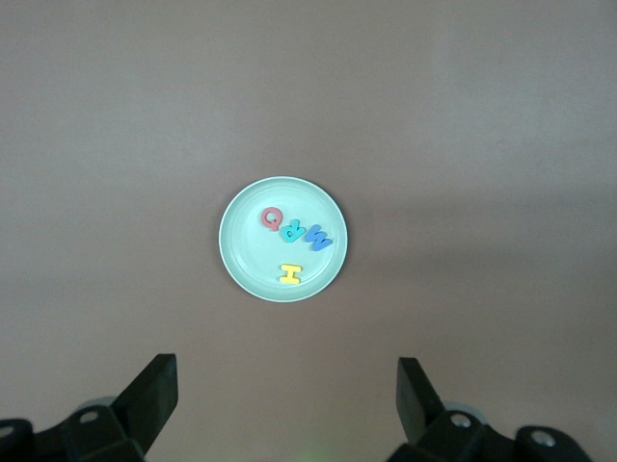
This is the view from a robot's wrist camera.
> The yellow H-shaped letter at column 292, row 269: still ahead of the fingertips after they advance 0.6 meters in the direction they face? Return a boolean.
false
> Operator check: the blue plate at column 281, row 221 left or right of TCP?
left
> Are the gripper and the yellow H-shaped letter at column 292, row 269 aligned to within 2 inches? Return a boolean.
true
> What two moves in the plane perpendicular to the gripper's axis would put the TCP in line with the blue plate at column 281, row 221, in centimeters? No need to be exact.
4 centimeters left, 4 centimeters up
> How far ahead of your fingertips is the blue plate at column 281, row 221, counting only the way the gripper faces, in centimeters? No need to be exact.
approx. 44 centimeters
